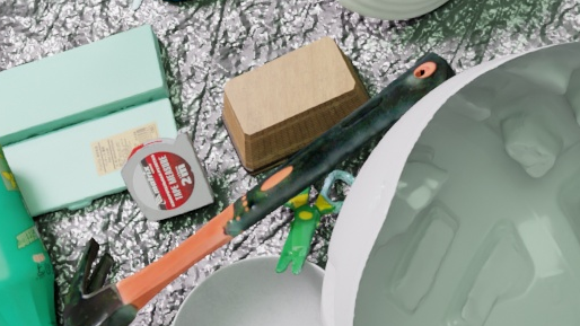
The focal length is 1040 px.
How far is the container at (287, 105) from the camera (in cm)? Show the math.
Edge pixels: (230, 136), (356, 70)
True size across the view ≈ 10.9 cm
Size in pixels = sqrt((356 - 230)^2 + (136 - 70)^2) = 142 px
Depth = focal length * true size / size in pixels = 1040 * 10.9 / 142 = 79.8 cm
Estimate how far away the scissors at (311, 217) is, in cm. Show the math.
Edge pixels: (341, 169), (276, 272)
True size across the view ≈ 8.8 cm
Size in pixels = sqrt((341 - 276)^2 + (272 - 169)^2) = 122 px
Depth = focal length * true size / size in pixels = 1040 * 8.8 / 122 = 75.0 cm
